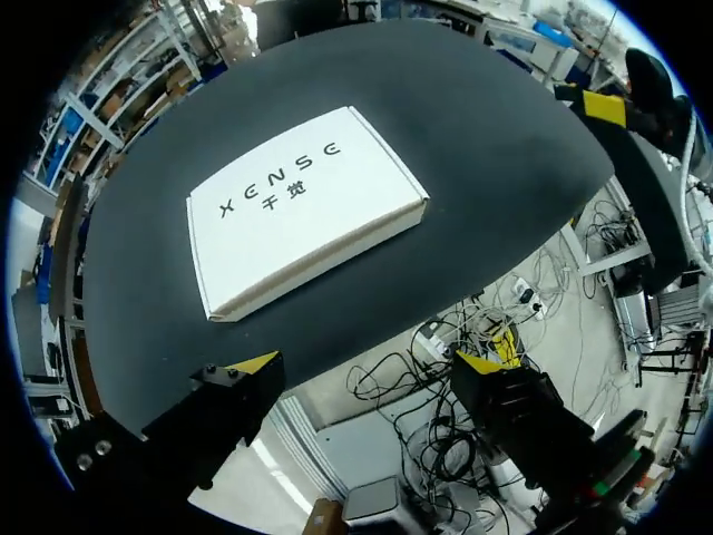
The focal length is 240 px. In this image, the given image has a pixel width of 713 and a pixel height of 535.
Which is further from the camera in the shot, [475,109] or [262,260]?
[475,109]

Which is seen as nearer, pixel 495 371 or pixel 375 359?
pixel 495 371

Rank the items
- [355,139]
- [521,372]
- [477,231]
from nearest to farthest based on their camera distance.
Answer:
[521,372] → [355,139] → [477,231]

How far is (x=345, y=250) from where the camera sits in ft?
0.596

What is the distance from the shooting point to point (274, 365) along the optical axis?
104mm

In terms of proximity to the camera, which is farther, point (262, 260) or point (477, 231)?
point (477, 231)

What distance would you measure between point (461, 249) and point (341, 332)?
0.131 meters

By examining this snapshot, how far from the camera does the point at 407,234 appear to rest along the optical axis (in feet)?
0.687

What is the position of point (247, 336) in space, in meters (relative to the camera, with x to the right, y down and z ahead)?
(-0.112, 0.057, 0.197)

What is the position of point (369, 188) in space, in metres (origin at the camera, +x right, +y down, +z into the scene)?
(0.002, -0.066, 0.172)

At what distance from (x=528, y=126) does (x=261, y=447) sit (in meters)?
1.416

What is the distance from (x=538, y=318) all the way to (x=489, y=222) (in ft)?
3.174

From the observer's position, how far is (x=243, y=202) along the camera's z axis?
0.578 feet

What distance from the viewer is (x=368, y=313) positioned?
7.70 inches

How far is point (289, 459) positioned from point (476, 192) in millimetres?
1206

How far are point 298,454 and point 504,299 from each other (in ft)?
3.749

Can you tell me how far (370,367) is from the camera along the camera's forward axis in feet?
2.856

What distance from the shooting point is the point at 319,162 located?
18.1 cm

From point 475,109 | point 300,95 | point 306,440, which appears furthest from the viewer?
point 306,440

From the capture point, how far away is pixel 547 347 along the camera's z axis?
84.3 cm

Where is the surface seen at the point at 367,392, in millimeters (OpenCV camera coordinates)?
(1, 463, 848)

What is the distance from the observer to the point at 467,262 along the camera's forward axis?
0.200m

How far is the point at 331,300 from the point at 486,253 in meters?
0.149
